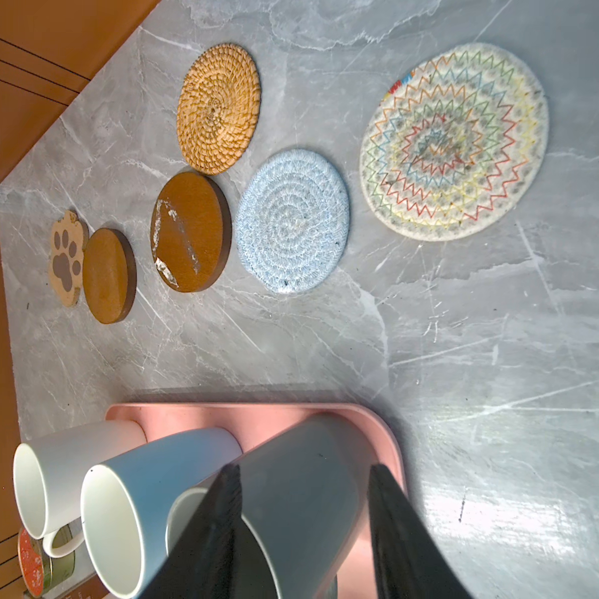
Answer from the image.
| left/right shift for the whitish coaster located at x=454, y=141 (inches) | right by 3 |
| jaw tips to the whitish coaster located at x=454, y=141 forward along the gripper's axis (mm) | 150 |
